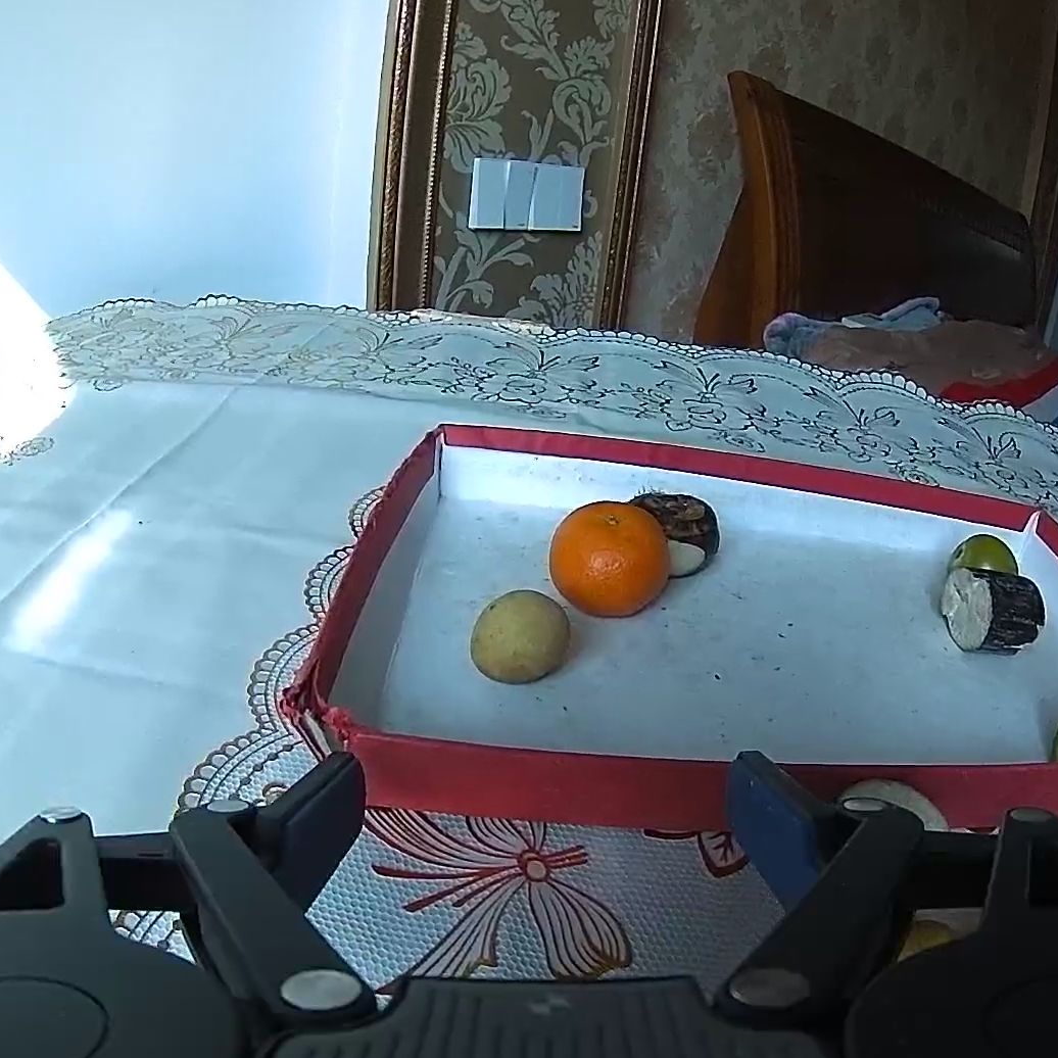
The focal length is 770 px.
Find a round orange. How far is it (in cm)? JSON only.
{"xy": [609, 549], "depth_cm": 26.2}
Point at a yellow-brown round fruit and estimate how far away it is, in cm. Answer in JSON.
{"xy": [518, 636], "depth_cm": 22.9}
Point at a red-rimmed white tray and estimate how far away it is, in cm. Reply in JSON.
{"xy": [808, 651], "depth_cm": 27.2}
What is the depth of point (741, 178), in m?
1.160
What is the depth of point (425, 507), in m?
0.310
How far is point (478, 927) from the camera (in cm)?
16.6
